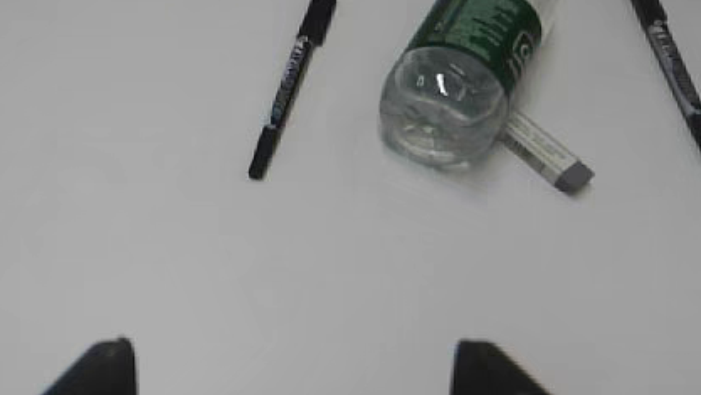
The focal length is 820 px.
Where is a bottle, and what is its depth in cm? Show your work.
Position in the image: (446, 100)
Endpoints: (433, 9), (531, 56)
Size in the image = √((531 - 433)² + (56 - 9)²) = 109 px
True size ≈ 5.4 cm
Distance from the camera = focal length × true size / size in the image = 820 × 5.4 / 109 = 40.6 cm
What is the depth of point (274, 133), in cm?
42.4
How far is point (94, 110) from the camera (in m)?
0.438
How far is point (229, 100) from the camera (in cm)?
44.4
